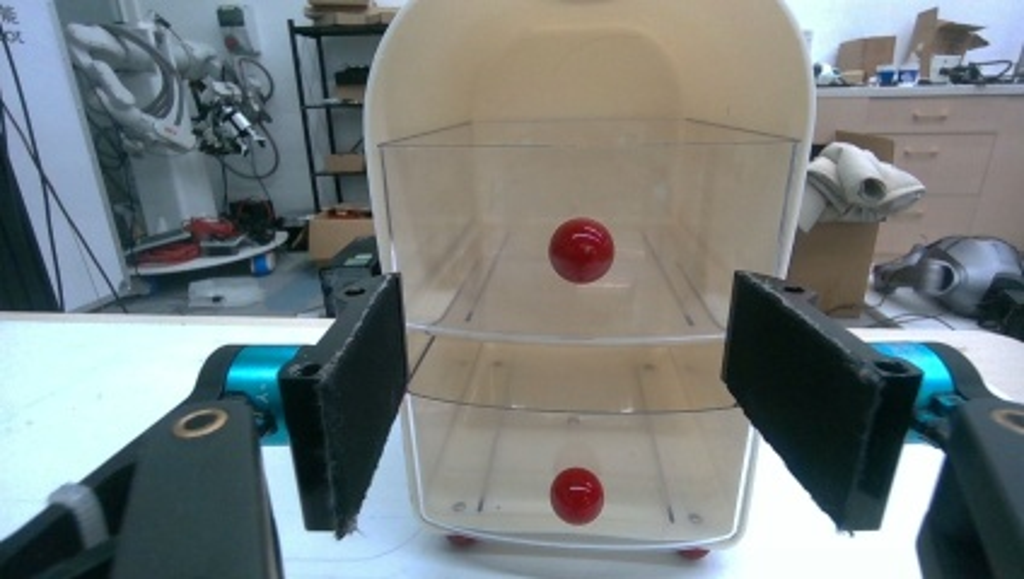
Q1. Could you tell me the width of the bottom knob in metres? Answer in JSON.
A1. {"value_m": 0.016}

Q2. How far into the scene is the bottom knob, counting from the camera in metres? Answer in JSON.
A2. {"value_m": 0.162}

